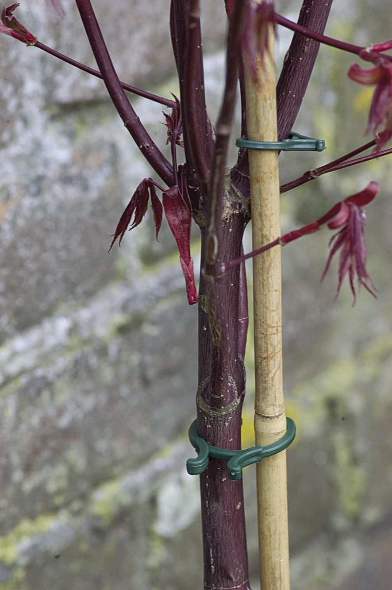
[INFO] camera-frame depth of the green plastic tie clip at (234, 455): 337 mm.
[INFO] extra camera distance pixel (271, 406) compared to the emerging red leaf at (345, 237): 61 mm.
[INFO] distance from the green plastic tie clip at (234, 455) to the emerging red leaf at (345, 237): 95 mm.
